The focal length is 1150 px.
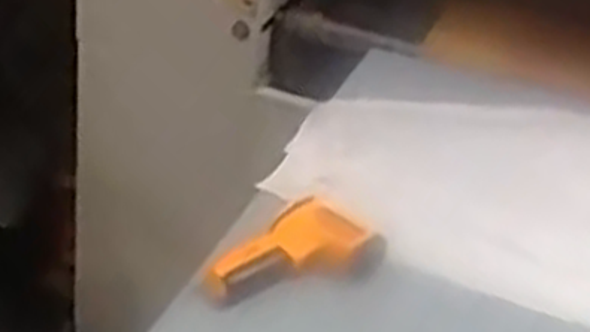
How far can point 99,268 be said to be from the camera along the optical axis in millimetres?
1774

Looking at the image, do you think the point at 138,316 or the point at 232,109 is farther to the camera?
the point at 138,316

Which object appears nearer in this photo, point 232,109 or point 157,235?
point 232,109

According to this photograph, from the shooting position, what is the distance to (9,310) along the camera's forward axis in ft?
6.014

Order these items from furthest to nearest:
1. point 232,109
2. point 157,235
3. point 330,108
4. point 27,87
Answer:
point 27,87
point 157,235
point 232,109
point 330,108

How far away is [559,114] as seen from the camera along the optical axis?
1348 mm

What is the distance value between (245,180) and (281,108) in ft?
0.371

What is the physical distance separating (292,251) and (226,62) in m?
0.560

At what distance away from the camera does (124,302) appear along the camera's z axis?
69.03 inches

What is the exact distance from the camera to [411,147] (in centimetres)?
134.0

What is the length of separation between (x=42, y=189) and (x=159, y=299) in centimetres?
45.3

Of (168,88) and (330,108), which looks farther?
(168,88)

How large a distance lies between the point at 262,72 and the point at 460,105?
0.945 feet

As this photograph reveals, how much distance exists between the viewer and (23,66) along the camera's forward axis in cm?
209.0

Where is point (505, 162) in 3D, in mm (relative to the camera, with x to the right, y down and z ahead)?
(236, -4, 1327)

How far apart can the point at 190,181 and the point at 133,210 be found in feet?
0.449

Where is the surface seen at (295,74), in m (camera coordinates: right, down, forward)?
(0.000, -0.121, 1.530)

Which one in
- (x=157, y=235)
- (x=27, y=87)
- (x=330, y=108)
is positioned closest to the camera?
(x=330, y=108)

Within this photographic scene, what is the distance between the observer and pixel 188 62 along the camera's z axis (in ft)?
5.109

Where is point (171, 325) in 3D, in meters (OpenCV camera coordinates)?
(-0.098, 0.126, 0.907)

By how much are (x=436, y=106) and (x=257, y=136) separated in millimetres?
265

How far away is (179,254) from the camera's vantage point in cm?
166.4

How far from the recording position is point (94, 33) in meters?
1.654
